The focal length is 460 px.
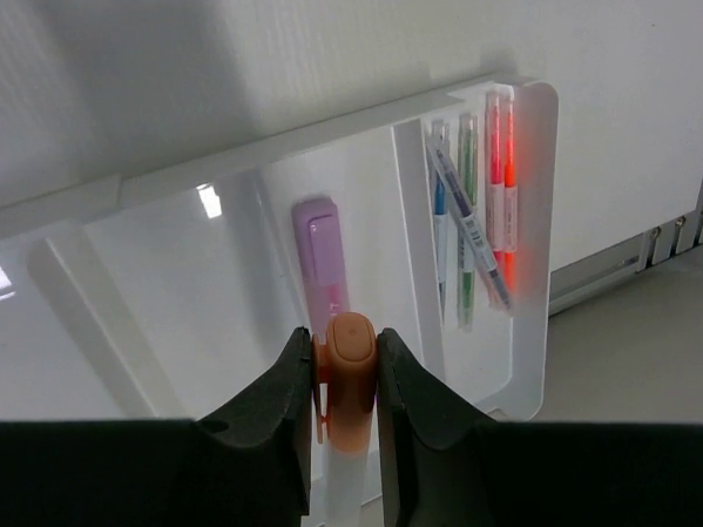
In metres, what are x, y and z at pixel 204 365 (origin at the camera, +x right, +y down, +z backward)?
(-0.087, 0.060, -0.272)

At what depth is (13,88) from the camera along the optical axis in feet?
0.611

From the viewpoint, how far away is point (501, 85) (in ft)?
0.802

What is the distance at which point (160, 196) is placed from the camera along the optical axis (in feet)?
0.621

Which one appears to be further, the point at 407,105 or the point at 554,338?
the point at 554,338

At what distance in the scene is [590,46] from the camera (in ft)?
0.906

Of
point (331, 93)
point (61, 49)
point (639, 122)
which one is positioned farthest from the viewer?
point (639, 122)

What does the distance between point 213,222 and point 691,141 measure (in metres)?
0.353

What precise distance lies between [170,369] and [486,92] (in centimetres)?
23.9

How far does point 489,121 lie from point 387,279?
0.112 metres

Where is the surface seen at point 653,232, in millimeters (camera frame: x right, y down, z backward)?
(269, -27, -406)

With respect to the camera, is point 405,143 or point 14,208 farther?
point 405,143

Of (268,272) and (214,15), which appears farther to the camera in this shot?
(268,272)

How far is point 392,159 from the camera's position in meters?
0.258

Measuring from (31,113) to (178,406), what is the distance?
6.89 inches

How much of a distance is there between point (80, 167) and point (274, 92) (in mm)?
94

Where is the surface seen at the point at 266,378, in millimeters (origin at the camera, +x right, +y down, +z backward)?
(-18, 25, -100)

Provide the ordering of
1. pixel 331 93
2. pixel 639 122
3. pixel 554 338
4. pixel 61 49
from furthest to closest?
pixel 554 338 > pixel 639 122 > pixel 331 93 > pixel 61 49

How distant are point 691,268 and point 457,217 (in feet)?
1.091

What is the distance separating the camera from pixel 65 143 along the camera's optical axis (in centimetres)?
20.1

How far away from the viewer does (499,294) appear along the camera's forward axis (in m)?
0.316

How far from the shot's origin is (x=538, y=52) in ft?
0.868

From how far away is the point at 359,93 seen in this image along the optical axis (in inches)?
9.36
